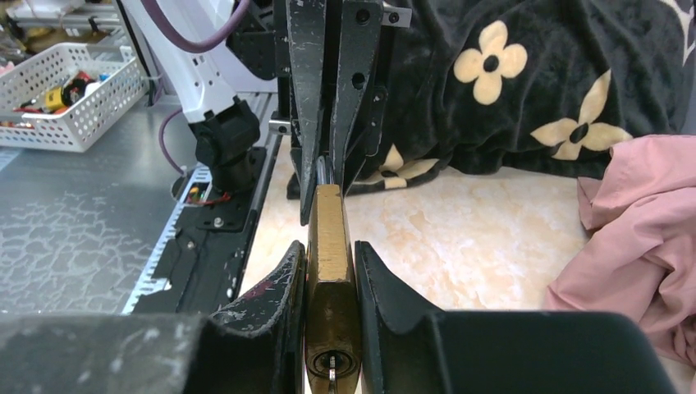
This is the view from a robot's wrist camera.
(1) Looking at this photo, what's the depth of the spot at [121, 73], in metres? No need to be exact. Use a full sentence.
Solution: The depth of the spot at [121, 73] is 0.71 meters.
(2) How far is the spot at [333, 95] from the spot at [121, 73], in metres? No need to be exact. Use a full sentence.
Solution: Between the spot at [333, 95] and the spot at [121, 73], the distance is 0.71 meters.
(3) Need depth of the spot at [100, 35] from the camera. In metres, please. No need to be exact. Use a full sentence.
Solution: Along the camera's viewing axis, the spot at [100, 35] is 1.09 meters out.
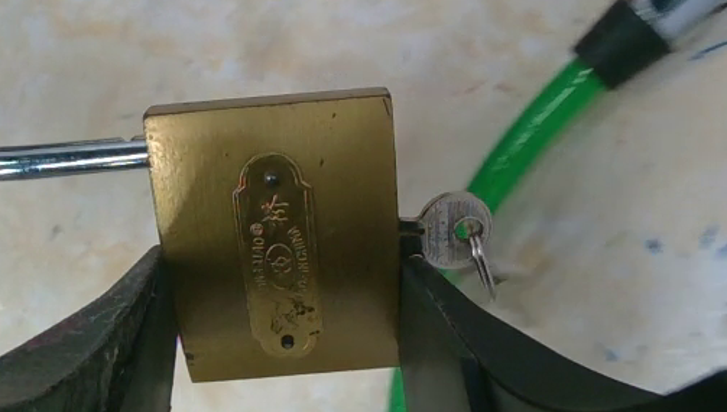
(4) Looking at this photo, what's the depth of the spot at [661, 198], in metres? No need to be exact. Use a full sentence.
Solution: The depth of the spot at [661, 198] is 0.18 meters.
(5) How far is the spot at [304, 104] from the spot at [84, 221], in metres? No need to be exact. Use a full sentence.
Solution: Between the spot at [304, 104] and the spot at [84, 221], the distance is 0.18 meters.
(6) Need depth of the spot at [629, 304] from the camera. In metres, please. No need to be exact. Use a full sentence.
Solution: Along the camera's viewing axis, the spot at [629, 304] is 0.19 meters out.
